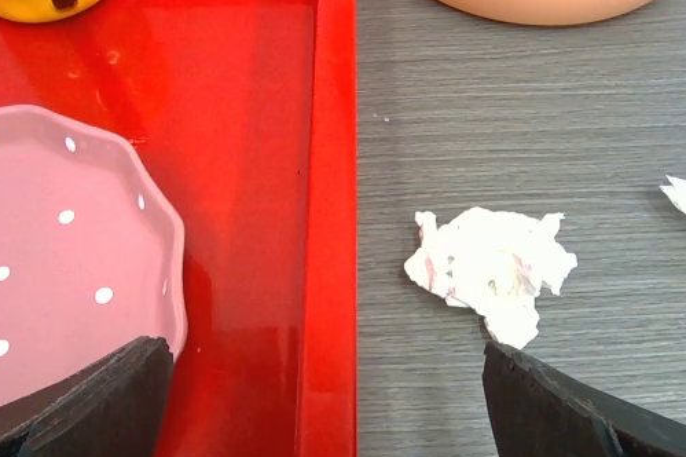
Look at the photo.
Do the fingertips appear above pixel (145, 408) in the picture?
Yes
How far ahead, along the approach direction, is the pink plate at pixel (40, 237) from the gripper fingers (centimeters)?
About 8.3 centimeters
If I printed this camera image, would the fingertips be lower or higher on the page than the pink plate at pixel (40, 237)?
Lower
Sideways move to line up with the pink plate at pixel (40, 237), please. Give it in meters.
Left: 0.123 meters
